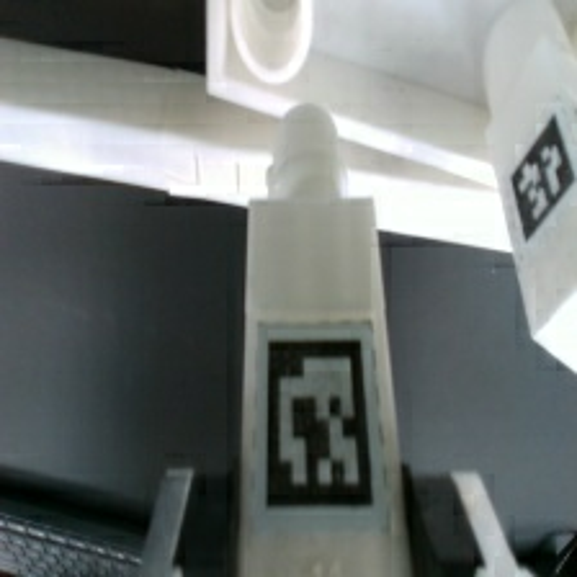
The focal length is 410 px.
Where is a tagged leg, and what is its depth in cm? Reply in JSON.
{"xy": [537, 168], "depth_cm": 16.0}
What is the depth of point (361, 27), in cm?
19.2
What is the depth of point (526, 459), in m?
0.345
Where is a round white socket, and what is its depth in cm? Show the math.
Pixel: (264, 37)
Opposite edges: (235, 42), (310, 42)
Apparent size = 310 - 235 = 75 px
Real size ≈ 3.3 cm
Depth = focal length × real size / apparent size = 410 × 3.3 / 75 = 18.0 cm
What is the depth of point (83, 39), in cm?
20.3
